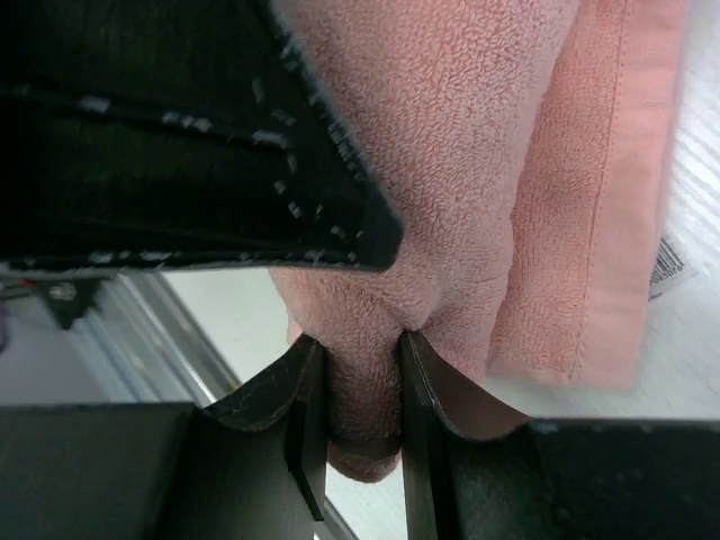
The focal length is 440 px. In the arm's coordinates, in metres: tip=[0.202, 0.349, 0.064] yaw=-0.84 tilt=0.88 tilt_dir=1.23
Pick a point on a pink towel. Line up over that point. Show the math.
Pink towel: pixel (450, 168)
Spot straight below the gripper: (417, 307)
Error right in the picture ~ 0.037 m
Error up in the picture ~ 0.049 m
Picture right, in the arm's axes = (cos(yaw), sin(yaw)) = (cos(-0.84), sin(-0.84)) = (0.667, -0.745)
Picture up, in the arm's axes = (-sin(yaw), cos(yaw)) = (0.745, 0.667)
Move = error right * picture right + error up * picture up = 0.037 * (0.667, -0.745) + 0.049 * (0.745, 0.667) = (0.061, 0.005) m
Target = tip + move = (0.202, 0.349) + (0.061, 0.005) = (0.263, 0.354) m
Distance to move = sqrt(0.061**2 + 0.005**2) = 0.061 m
Lined up before the move (within 0.02 m)? 0.061 >= 0.02, so no
